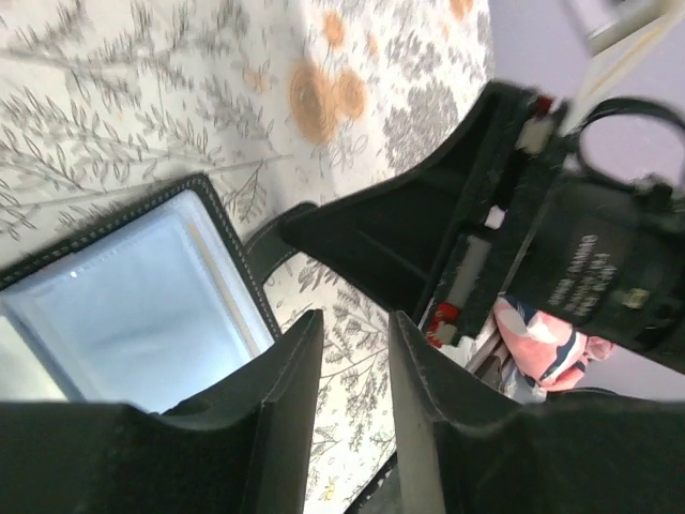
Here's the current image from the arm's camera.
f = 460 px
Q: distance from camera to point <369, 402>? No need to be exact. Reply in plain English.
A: The camera is 296 mm from point <369, 402>.
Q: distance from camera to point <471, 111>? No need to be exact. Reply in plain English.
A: The camera is 156 mm from point <471, 111>.
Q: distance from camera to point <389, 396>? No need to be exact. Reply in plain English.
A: The camera is 314 mm from point <389, 396>.
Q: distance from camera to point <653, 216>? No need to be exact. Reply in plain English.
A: The camera is 152 mm from point <653, 216>.
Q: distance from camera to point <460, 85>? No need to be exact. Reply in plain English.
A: The camera is 449 mm from point <460, 85>.
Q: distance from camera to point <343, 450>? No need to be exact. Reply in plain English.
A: The camera is 270 mm from point <343, 450>.
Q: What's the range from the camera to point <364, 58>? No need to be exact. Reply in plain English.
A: I'd say 307 mm.
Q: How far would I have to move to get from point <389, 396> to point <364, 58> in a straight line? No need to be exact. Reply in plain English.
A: Somewhere around 229 mm.
